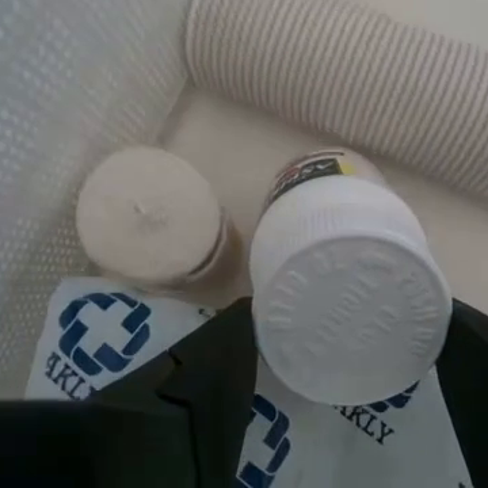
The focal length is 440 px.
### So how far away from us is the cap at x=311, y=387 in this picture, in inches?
~3.8 in

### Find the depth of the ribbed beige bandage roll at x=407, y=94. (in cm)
~15.2 cm

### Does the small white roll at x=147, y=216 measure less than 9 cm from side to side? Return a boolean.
true

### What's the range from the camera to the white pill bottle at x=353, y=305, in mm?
~90 mm

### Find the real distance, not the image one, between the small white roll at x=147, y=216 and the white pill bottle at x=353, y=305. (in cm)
~8.2 cm

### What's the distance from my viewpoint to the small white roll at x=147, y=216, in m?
~0.141 m

